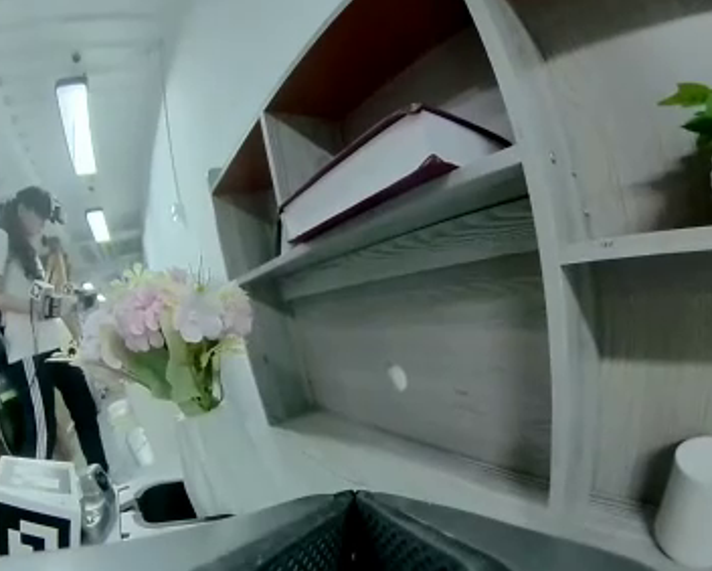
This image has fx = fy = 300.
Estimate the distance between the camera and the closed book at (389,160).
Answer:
The camera is 229 millimetres from the closed book at (389,160).
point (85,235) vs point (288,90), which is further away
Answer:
Farther: point (85,235)
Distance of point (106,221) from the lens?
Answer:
That's 3212 millimetres.
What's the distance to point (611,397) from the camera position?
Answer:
About 241 millimetres from the camera.
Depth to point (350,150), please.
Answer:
It's 258 millimetres away.
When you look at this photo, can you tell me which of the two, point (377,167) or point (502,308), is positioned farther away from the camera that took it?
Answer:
Point (502,308) is the more distant one.
